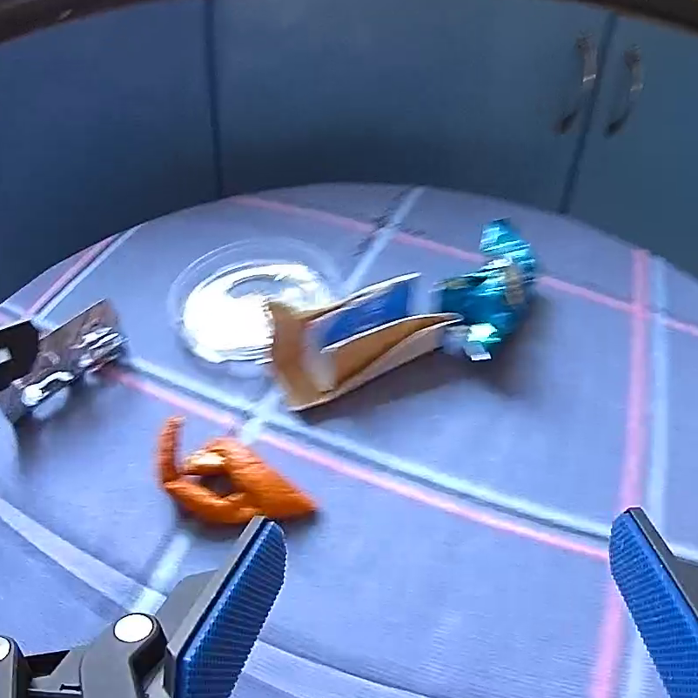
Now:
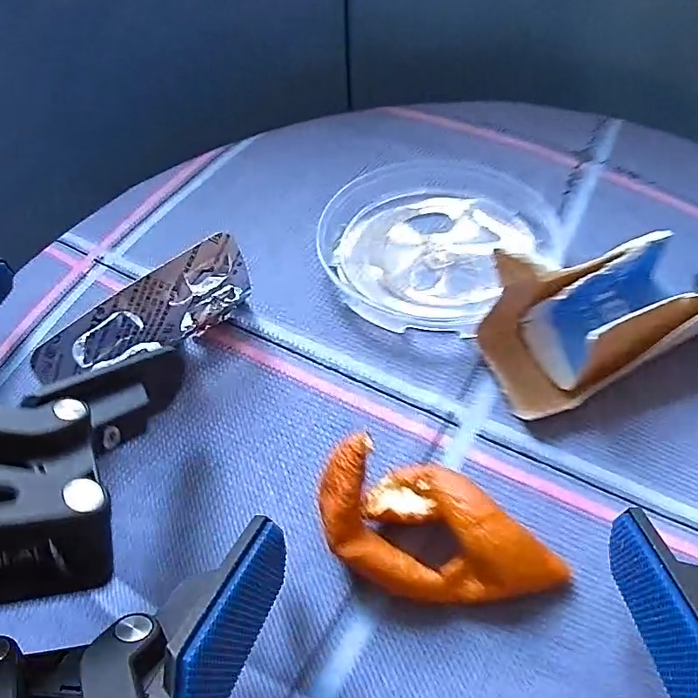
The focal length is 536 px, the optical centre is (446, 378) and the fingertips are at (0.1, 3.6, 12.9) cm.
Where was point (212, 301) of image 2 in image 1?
[101, 346]
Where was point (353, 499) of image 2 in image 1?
[170, 453]
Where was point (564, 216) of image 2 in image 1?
[351, 272]
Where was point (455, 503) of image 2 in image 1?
[234, 456]
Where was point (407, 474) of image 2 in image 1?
[210, 443]
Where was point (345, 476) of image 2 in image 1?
[165, 439]
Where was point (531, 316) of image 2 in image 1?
[297, 342]
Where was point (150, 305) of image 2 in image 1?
[59, 348]
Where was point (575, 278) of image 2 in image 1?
[322, 313]
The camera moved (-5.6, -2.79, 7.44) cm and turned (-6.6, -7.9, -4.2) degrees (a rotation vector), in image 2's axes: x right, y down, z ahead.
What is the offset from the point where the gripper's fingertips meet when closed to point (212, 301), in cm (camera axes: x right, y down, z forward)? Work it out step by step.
Match in image 1: (101, 346)
Lens distortion: too large to triangulate
Depth by eye: about 15.4 cm
Right of the camera: about -7.3 cm
Down from the camera: about -2.4 cm
Offset = (right, down, depth) - fingertips = (-7.3, -2.4, 15.4) - (0.1, 3.6, 12.9) = (-7.4, -6.0, 2.5) cm
Between the fingers? no
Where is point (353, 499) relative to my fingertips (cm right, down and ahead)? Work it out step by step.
Match in image 1: (170, 453)
Lens distortion: noticeable, but triangulation still works here
Without the rotation = (170, 453) rotated by (6.6, 7.9, 4.2) degrees = (257, 372)
Parallax in y = 372 - 499 = -127 px
Pixels from centre = 372 - 378 = -6 px
Depth = (focal length * move down - pixels from centre * move ahead) / parallax = (536 * (-2.79) - (-6) * 7.44) / (-127) = (-1495.44 - (-44.64)) / (-127) = -1450.8 / (-127) = 11.4 cm
Right of the camera = (x - centre x) * depth / focal length = (353 - 446) * 11.4 / 536 = -2.0 cm
Down from the camera = (y - centre y) * depth / focal length = (499 - 378) * 11.4 / 536 = 2.6 cm
Offset = (right, down, depth) - fingertips = (-2.0, 2.6, 11.4) - (0.1, 3.6, 12.9) = (-2.1, -1.0, -1.5) cm
Between the fingers? maybe
